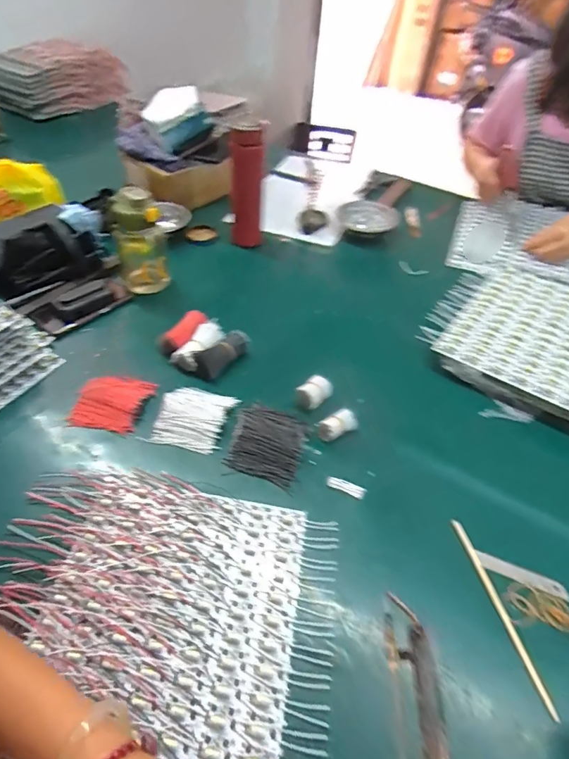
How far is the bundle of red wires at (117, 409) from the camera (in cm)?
63.6
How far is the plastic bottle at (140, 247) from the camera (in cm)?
80.2
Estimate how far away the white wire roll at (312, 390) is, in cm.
64.7
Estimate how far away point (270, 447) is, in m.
0.593
